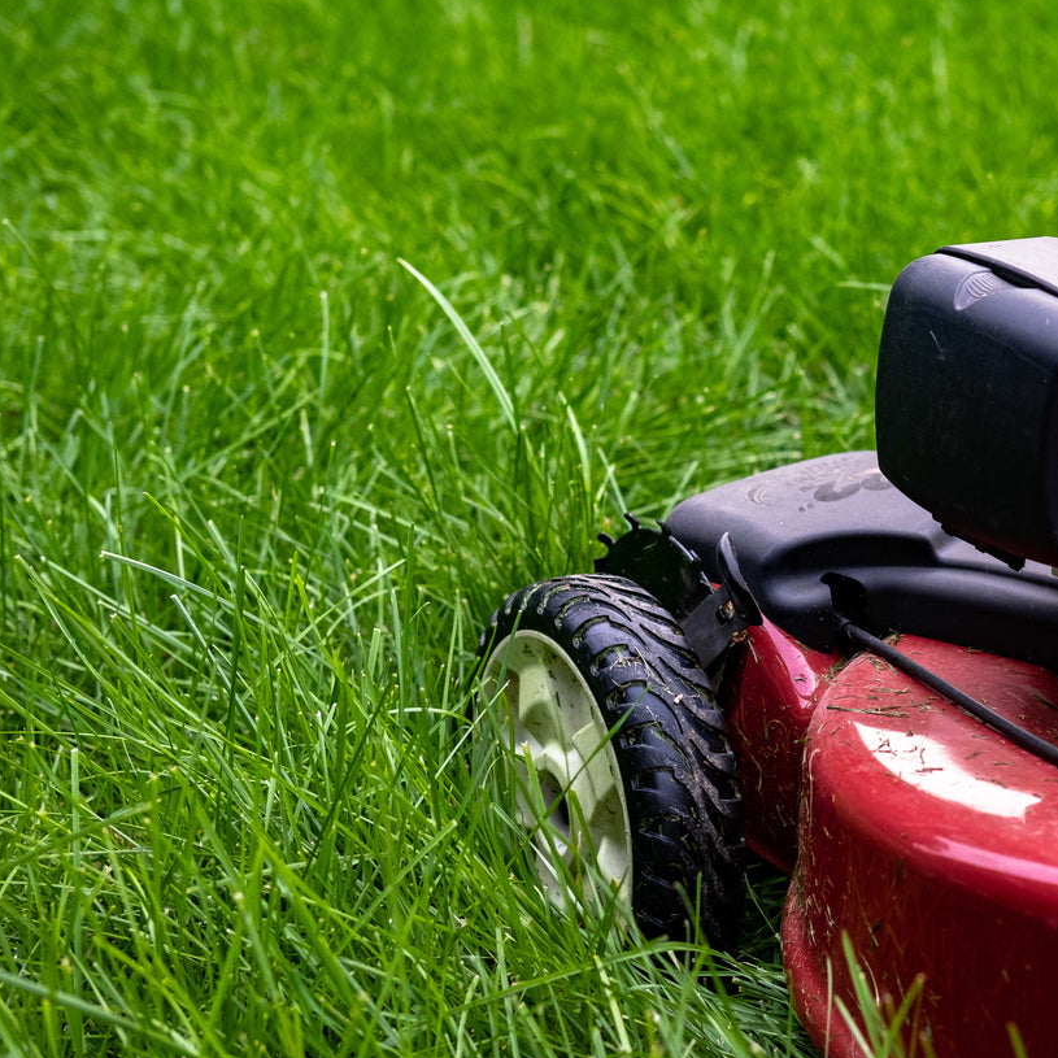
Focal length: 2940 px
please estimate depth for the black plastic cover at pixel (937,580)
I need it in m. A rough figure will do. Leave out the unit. 1.4
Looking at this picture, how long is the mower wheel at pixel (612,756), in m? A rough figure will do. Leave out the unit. 0.2
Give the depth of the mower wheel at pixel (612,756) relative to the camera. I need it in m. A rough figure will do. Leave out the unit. 1.4
